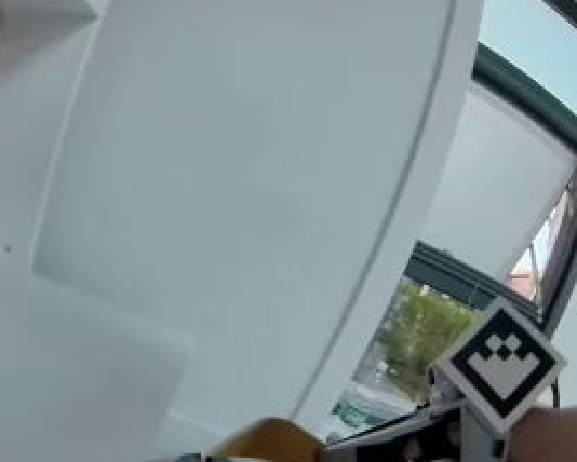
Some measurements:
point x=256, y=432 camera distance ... 0.230 m
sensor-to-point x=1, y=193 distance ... 0.481 m
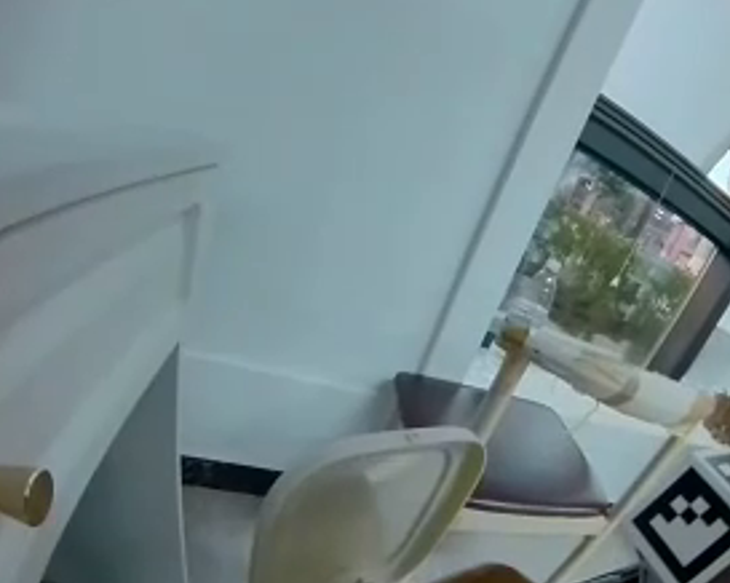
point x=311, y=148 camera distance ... 0.679 m
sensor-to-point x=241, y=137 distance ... 0.668 m
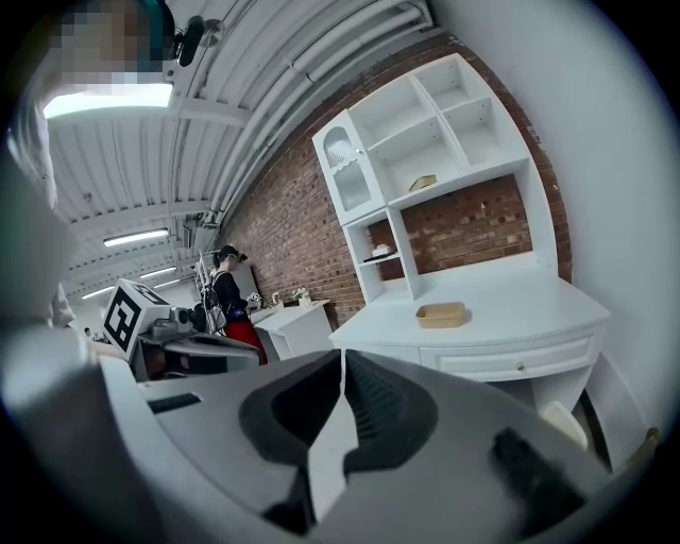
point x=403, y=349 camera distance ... 0.487 m
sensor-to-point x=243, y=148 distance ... 1.377 m
